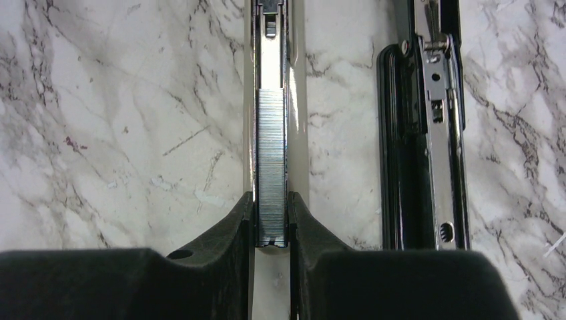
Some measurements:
From where the picture was taken, pixel 401,173 is about 14.8 cm away.
Relative to the camera, pixel 330,124 sits at a depth of 16.1 cm.
The image puts pixel 97,225 at a depth of 17.0 cm.
From the lens, pixel 330,100 is about 16.1 cm away.
Of pixel 356,35 and pixel 334,275, the lower depth value goes to pixel 334,275.
The depth of pixel 60,97 is 17.0 cm.
The straight-line distance between pixel 330,124 and pixel 401,173 is 4.5 cm.
